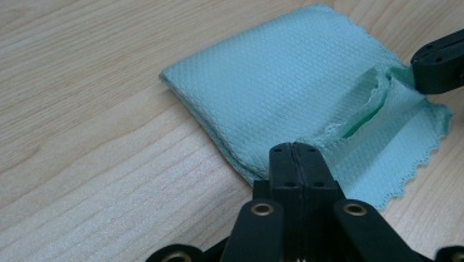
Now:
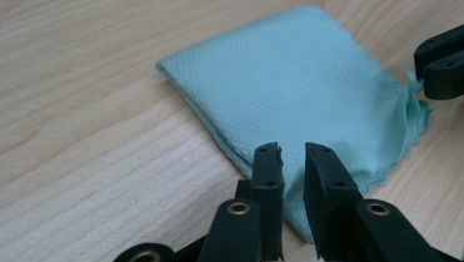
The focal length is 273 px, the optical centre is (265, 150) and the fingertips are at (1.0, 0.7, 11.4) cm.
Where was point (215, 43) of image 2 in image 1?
[219, 49]
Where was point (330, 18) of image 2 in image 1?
[342, 17]
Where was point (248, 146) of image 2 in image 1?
[254, 157]
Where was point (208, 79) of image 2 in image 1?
[213, 87]
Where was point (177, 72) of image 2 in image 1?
[180, 81]
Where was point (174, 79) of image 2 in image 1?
[176, 89]
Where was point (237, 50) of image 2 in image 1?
[241, 55]
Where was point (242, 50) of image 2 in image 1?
[246, 55]
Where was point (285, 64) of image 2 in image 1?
[292, 67]
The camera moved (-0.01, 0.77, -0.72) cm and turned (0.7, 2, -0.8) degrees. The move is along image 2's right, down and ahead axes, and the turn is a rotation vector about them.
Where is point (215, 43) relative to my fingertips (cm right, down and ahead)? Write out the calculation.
Match in image 1: (219, 49)
Lens distortion: small
With the camera's turn undone = (219, 49) rotated by (-0.7, -2, 0.8) degrees = (211, 51)
Parallax in y = 51 - 43 = 8 px, too small to triangulate
Estimated depth ~ 16.5 cm
Right of the camera = (x - centre x) * depth / focal length = (215 - 265) * 16.5 / 273 = -3.0 cm
Down from the camera = (y - centre y) * depth / focal length = (43 - 150) * 16.5 / 273 = -6.5 cm
Offset = (right, down, depth) - fingertips = (-3.0, -6.5, 16.5) - (1.0, 0.7, 11.4) = (-4.0, -7.2, 5.1) cm
Between the fingers? no
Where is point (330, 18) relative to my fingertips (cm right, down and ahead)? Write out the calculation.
Match in image 1: (342, 17)
Lens distortion: small
With the camera's turn undone = (342, 17) rotated by (-0.7, -2, 0.8) degrees = (333, 23)
Parallax in y = 23 - 18 = 5 px, too small to triangulate
Estimated depth ~ 19.6 cm
Right of the camera = (x - centre x) * depth / focal length = (330 - 265) * 19.6 / 273 = 4.7 cm
Down from the camera = (y - centre y) * depth / focal length = (18 - 150) * 19.6 / 273 = -9.5 cm
Offset = (right, down, depth) - fingertips = (4.7, -9.5, 19.6) - (1.0, 0.7, 11.4) = (3.7, -10.2, 8.2) cm
Between the fingers? no
